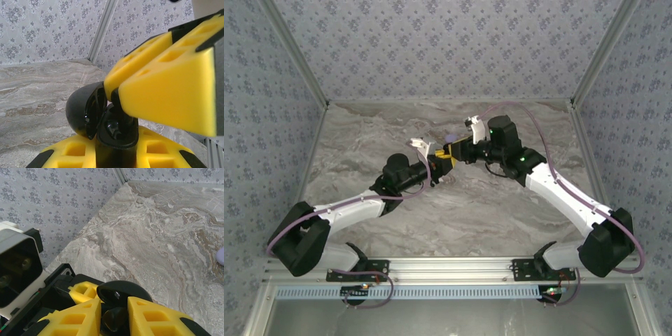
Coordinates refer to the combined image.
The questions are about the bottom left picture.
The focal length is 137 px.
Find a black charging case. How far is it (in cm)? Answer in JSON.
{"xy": [120, 291], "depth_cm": 9.8}
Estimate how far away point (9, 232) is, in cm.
10.1
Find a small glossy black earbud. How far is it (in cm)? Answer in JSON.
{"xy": [114, 321], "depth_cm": 8.2}
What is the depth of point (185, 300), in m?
0.31
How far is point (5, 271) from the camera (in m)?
0.09
